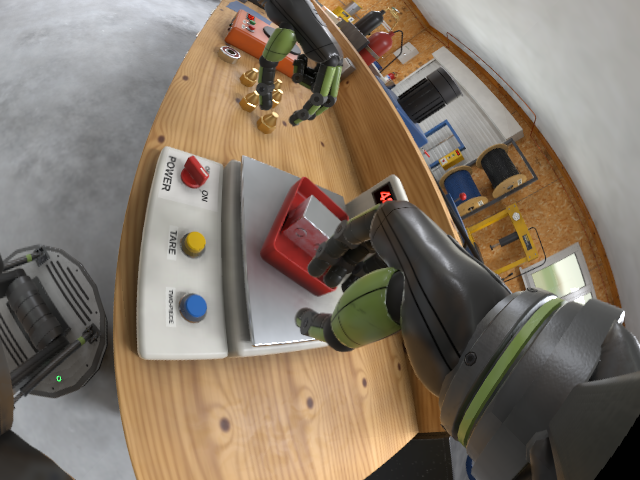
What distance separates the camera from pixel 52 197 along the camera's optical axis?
710 millimetres

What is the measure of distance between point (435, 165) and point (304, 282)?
12.033ft

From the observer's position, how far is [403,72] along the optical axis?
4.27m

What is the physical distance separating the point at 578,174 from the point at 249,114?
11.074ft

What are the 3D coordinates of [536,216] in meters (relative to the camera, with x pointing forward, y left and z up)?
(2.402, -2.750, 0.299)

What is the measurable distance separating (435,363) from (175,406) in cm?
30.6

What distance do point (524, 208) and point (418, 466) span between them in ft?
10.90

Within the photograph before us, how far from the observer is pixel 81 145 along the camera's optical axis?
0.88 m

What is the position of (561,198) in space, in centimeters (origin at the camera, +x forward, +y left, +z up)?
(215.0, -304.6, 52.3)

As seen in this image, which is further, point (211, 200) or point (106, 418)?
point (106, 418)

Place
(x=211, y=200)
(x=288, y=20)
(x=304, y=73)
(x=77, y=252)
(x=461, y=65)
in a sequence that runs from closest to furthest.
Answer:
(x=288, y=20)
(x=304, y=73)
(x=211, y=200)
(x=77, y=252)
(x=461, y=65)

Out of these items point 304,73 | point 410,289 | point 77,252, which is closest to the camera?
point 410,289

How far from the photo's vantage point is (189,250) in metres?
0.28

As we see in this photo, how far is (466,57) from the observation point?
127.31 inches

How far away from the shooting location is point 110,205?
3.114ft

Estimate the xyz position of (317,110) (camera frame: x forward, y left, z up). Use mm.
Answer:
(275, 3, 153)

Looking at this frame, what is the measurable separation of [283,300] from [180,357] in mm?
145

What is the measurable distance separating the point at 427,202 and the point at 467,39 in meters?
4.16

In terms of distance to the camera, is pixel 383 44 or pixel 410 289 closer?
pixel 410 289

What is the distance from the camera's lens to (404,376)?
55.8 centimetres

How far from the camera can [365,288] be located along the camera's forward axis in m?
0.10

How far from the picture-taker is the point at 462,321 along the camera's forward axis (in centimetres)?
6.4

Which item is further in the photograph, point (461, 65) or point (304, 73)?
point (461, 65)
